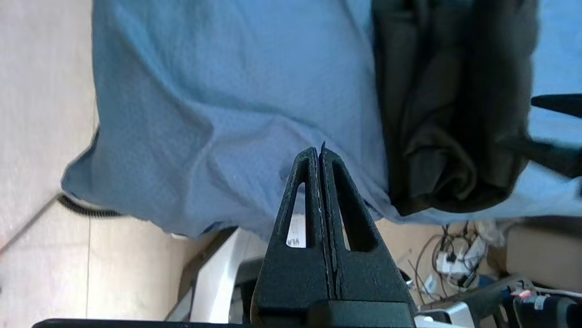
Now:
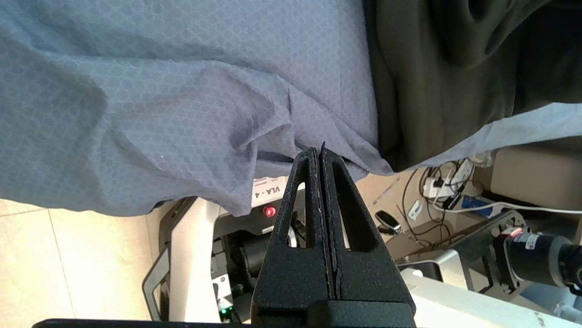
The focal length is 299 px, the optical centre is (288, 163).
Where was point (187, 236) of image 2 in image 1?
[211, 278]
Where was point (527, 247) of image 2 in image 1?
[536, 307]
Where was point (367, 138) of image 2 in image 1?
[380, 186]
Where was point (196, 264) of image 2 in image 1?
[216, 306]
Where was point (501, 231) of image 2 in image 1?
[510, 292]
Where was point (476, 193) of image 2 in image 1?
[492, 274]
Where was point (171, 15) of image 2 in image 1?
[254, 86]
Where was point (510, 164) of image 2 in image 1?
[523, 244]
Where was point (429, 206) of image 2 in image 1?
[443, 282]
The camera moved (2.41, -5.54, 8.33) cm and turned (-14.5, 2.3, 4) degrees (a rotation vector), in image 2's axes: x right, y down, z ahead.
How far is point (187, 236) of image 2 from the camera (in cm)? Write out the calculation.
Same point in image 1: (211, 278)
Lens distortion: small
Corrected for the turn = (211, 278) rotated by (14.5, -2.3, -4) degrees = (209, 203)
Shift in y = 203 - 236 = -33 px
Pixels from centre = 203 - 163 = 40 px
Depth = (focal length × move down - pixels from centre × move ahead) / shift = (299 × (-5.54) - 40 × 8.33) / (-33) = (-1656.46 - 333.2) / (-33) = -1989.66 / (-33) = 60.3 cm
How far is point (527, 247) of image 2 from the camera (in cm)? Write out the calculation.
Same point in image 1: (536, 307)
Lens distortion: too large to triangulate
Depth by eye ≈ 49.5 cm
